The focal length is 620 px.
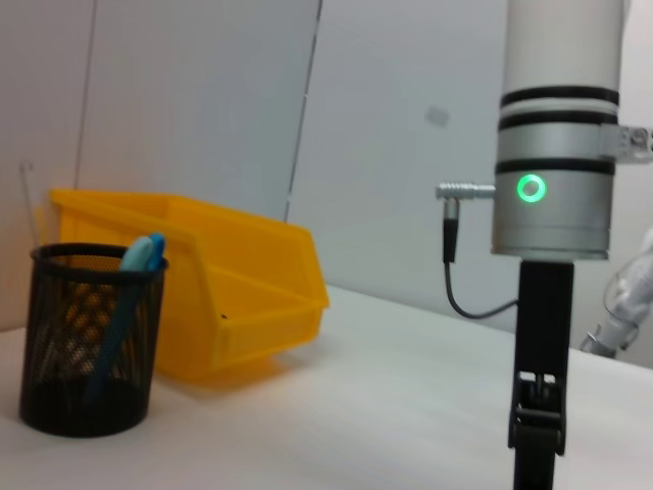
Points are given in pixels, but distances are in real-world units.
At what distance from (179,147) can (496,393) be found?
1.362ft

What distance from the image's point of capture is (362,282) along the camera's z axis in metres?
0.899

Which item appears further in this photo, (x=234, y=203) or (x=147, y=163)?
(x=234, y=203)

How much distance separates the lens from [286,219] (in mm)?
937

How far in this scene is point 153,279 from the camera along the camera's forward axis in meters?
0.382

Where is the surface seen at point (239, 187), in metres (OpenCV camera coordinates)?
(-0.105, -0.079, 0.808)

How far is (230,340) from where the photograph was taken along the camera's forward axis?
0.451 m

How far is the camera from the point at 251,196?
2.754 feet

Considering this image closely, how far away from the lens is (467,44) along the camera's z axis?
0.811 metres

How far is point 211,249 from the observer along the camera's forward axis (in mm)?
616

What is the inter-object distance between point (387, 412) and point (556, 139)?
0.982 ft

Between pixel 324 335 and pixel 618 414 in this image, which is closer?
pixel 618 414

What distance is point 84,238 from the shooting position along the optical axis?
20.96 inches

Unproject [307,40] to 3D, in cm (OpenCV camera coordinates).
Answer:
(-1.7, -29.2, 87.8)

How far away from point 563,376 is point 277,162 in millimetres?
652

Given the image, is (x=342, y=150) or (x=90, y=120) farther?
(x=342, y=150)

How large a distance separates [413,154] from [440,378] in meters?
0.360
